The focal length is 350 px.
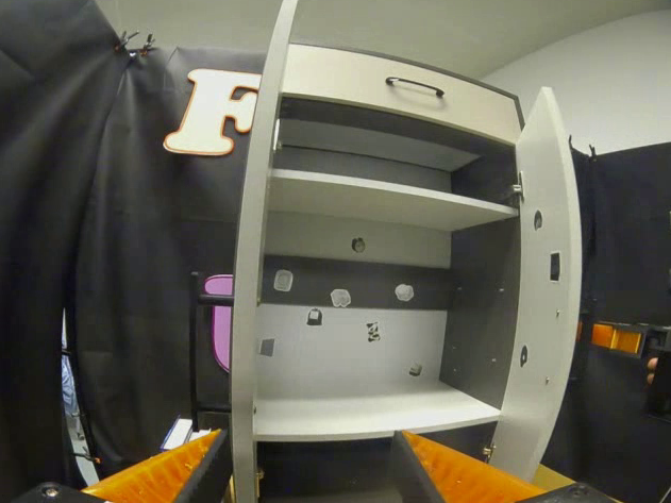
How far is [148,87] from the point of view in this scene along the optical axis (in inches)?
28.86

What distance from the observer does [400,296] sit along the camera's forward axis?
77.9 centimetres

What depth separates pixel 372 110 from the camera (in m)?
0.54

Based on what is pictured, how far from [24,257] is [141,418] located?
1.820ft

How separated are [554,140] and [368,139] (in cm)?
37.4

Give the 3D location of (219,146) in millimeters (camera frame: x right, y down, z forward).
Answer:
(-278, -301, 768)

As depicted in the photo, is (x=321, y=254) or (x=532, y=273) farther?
(x=321, y=254)

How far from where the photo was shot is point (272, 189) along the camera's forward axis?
0.57m

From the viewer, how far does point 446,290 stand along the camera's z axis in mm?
809

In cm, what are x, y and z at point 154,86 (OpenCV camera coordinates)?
(-47.9, -53.4, 73.7)

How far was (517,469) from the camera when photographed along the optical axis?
0.41 meters

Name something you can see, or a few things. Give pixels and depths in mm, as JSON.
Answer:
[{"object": "white cabinet", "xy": [371, 208], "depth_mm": 675}]

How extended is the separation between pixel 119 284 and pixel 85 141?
40.3cm

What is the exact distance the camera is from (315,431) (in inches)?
18.28

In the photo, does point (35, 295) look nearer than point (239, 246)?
No

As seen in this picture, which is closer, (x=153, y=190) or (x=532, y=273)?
(x=532, y=273)

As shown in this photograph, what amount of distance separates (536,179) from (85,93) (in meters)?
0.96

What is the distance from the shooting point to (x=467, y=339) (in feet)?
2.30
